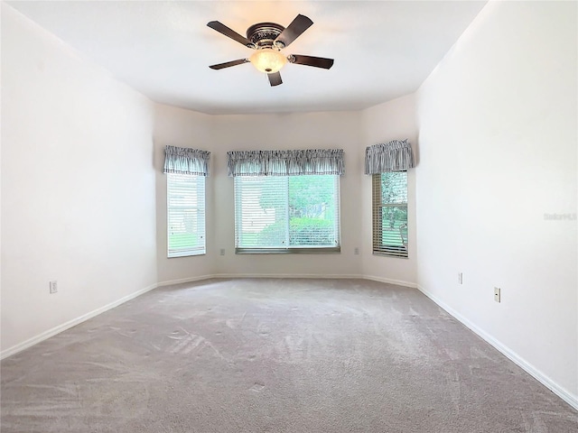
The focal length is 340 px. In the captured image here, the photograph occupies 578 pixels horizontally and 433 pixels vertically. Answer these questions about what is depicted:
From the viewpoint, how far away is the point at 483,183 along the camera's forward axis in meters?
2.86

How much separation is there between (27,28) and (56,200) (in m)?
1.47

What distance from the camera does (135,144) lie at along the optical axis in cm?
455

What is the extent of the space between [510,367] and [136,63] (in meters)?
4.39

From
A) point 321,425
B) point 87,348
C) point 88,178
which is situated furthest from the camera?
point 88,178

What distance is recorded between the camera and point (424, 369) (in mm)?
2332

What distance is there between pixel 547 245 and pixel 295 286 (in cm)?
336

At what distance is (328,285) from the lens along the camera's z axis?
5043 millimetres

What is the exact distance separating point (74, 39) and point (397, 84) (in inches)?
143

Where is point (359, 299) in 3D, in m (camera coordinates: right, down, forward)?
(0.88, 1.03, 4.20)

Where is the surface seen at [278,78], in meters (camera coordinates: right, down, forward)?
(-0.10, -1.40, 3.42)

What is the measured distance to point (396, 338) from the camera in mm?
2906

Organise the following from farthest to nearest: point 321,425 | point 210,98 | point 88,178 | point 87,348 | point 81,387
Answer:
point 210,98 → point 88,178 → point 87,348 → point 81,387 → point 321,425

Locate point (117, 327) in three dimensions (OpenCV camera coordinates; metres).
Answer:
(-1.66, 1.08, 3.30)

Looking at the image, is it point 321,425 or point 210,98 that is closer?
point 321,425

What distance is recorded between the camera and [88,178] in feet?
11.8

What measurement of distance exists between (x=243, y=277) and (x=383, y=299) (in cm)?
240

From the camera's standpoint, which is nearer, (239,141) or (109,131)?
(109,131)

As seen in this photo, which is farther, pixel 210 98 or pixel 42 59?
pixel 210 98

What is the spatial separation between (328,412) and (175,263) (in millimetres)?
3930

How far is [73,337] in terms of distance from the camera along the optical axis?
3033 mm

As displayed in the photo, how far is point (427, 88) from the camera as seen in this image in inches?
165

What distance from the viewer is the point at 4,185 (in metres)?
2.64
